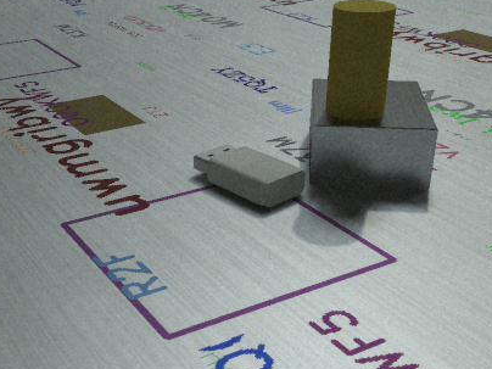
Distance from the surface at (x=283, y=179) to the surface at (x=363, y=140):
37 millimetres
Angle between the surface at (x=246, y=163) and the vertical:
90 degrees
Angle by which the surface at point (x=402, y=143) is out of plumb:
0 degrees
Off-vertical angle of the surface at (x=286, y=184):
1 degree
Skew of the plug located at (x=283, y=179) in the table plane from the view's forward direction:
44 degrees
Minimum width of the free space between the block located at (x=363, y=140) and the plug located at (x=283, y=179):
8 millimetres
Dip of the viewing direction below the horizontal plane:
24 degrees
